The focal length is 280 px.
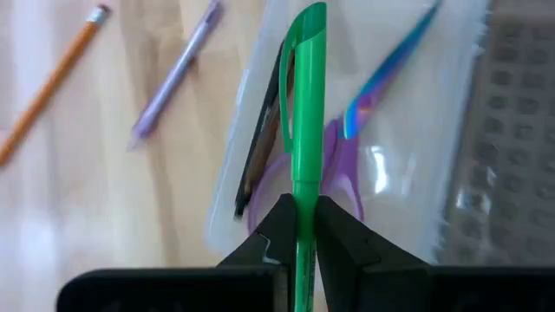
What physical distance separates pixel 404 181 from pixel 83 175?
259mm

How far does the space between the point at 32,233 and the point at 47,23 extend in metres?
0.197

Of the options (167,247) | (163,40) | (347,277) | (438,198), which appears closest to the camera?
(347,277)

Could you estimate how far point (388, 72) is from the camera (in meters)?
0.193

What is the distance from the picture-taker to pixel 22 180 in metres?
0.250

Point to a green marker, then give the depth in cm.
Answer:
(303, 103), 9.4 cm

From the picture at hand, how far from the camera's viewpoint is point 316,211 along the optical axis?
3.60 inches

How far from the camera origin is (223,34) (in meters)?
0.231

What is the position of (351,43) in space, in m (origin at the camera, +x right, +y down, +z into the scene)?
(0.055, -0.088, 0.213)

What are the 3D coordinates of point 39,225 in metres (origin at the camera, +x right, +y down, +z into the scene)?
(-0.209, 0.058, 0.241)

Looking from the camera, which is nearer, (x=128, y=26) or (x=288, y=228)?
(x=288, y=228)

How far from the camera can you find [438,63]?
198mm

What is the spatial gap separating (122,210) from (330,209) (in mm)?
202

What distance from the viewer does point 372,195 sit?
0.195 m

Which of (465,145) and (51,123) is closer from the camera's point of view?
(465,145)

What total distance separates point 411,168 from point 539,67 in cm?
10.7

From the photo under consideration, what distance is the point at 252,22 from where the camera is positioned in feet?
0.747

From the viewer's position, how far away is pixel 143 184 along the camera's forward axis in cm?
22.8
